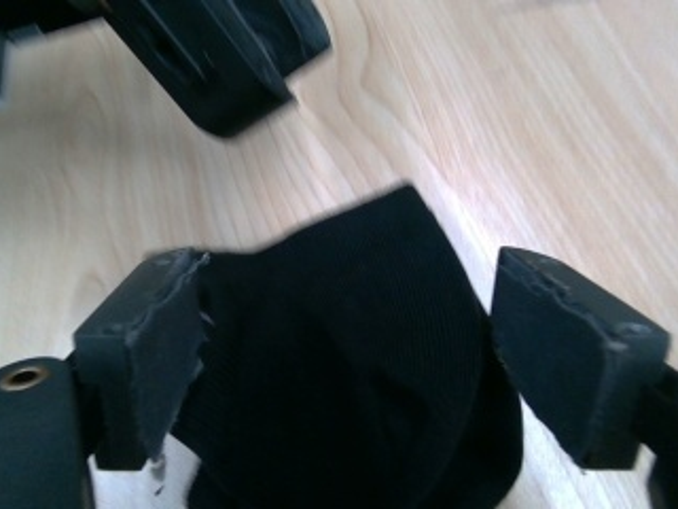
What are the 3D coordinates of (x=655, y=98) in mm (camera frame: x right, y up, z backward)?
(113, 56, -172)

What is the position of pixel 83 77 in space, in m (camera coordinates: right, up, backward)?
(-0.118, 0.082, -0.205)

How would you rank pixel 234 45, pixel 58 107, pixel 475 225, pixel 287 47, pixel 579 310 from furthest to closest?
1. pixel 58 107
2. pixel 475 225
3. pixel 287 47
4. pixel 234 45
5. pixel 579 310

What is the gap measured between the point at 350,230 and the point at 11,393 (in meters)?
0.11

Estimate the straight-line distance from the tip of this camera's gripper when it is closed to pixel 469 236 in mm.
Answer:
58

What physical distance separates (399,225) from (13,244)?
14.4 cm

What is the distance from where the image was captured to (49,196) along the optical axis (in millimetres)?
175

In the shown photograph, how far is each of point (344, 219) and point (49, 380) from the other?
0.11 m

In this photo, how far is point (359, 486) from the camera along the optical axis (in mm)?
102

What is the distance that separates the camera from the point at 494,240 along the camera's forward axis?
0.15 meters

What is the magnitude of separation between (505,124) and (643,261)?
65mm

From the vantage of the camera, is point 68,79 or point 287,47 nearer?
point 287,47

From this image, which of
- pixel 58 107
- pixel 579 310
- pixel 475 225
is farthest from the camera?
pixel 58 107

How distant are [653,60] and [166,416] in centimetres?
20.7

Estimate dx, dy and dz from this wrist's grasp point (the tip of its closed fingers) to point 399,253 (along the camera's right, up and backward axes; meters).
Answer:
(0.017, 0.007, -0.027)

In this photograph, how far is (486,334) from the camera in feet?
0.39

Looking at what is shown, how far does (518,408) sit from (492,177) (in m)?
0.08

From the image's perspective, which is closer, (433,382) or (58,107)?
(433,382)

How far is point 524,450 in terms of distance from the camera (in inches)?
4.16

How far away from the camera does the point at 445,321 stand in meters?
0.12

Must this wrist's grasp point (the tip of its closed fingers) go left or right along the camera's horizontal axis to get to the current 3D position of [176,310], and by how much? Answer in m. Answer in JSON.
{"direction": "left", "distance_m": 0.030}

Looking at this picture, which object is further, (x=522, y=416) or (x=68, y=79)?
(x=68, y=79)

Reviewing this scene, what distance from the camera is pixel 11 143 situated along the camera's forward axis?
19.0cm

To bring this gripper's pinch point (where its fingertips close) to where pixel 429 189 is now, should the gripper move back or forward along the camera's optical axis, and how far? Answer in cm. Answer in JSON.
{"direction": "forward", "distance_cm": 4.9}

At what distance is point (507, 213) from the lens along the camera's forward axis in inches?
6.13

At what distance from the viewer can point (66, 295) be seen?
0.507ft

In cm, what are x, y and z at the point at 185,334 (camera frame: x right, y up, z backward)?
(-2.8, -1.5, -8.3)
